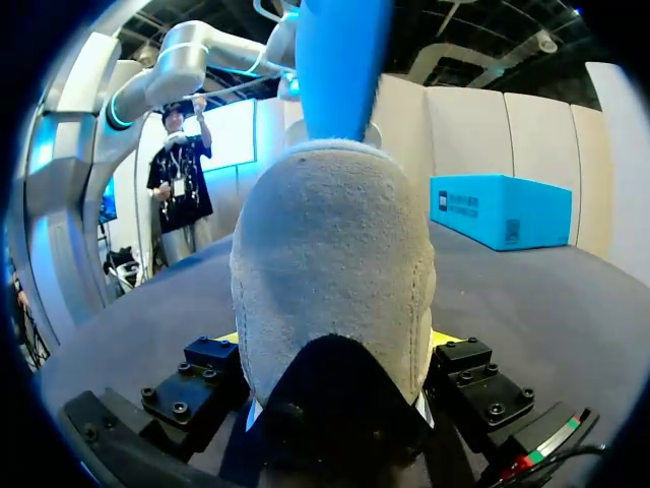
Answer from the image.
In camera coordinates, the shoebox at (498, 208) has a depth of thirty-one centimetres.
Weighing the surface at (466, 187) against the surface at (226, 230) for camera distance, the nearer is the surface at (466, 187).
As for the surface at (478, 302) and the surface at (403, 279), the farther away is the surface at (478, 302).
